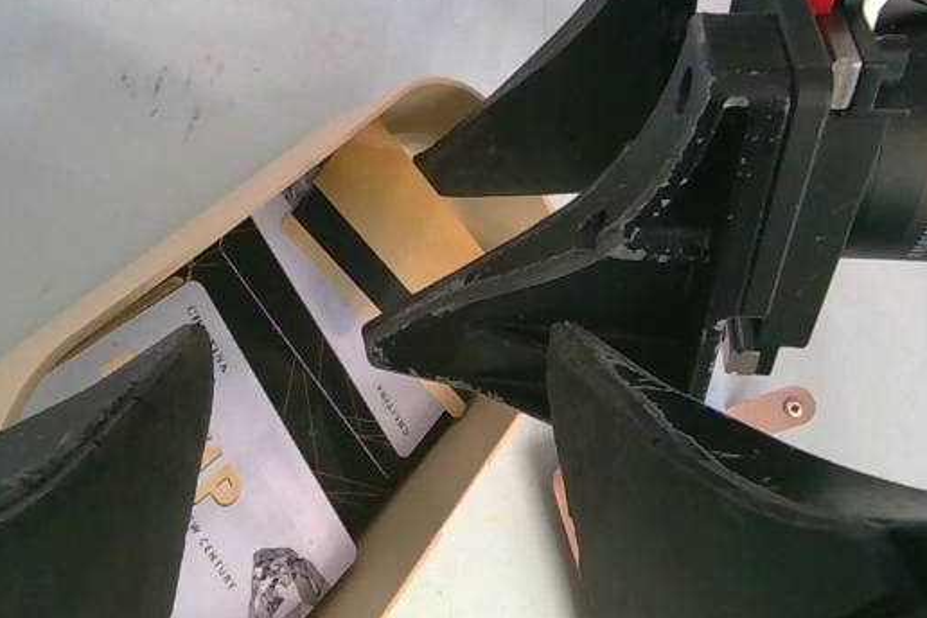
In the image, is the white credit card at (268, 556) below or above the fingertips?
below
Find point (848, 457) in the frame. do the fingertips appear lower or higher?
higher
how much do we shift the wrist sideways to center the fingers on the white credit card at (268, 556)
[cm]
left by 2.7
